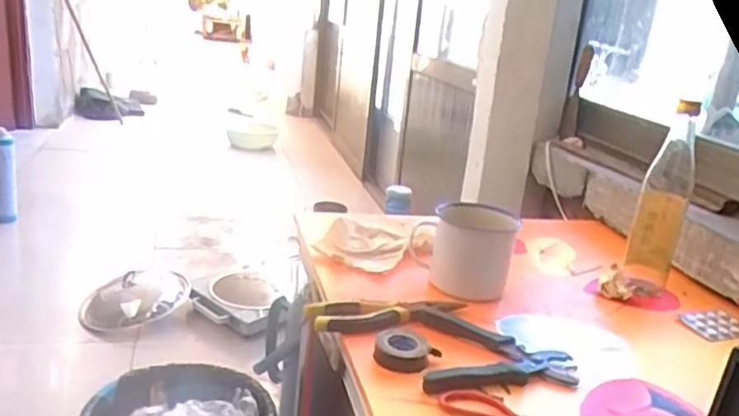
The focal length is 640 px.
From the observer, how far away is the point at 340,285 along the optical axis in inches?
31.58

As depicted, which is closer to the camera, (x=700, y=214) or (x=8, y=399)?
(x=700, y=214)

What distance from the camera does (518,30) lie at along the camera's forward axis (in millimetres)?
1077

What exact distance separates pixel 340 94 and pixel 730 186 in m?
1.69

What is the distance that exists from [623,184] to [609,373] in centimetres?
47.3

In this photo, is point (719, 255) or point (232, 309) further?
point (232, 309)

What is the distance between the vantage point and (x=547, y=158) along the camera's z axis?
1164 millimetres

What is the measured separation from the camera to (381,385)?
59.5cm

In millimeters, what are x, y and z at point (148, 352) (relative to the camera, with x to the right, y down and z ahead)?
(-547, 356, 1585)

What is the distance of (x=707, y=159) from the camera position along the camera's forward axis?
846 mm

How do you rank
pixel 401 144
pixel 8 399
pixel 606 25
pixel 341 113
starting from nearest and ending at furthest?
1. pixel 606 25
2. pixel 8 399
3. pixel 401 144
4. pixel 341 113

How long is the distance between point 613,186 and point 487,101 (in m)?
0.27

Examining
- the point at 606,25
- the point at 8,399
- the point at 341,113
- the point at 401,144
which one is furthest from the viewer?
the point at 341,113

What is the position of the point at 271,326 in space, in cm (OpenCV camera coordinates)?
(-17.9, 21.7, 117.7)

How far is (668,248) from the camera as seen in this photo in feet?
2.70

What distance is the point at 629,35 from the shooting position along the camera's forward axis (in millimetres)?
1150

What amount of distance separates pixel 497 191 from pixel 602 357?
611 mm

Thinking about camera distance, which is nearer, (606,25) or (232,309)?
(606,25)

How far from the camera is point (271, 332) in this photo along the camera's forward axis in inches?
46.43

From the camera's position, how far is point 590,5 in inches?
42.31

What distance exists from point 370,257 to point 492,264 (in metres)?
0.16

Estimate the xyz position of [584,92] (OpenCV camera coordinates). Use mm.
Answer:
(398, -215, 1188)

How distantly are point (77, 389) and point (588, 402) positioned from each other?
1317mm
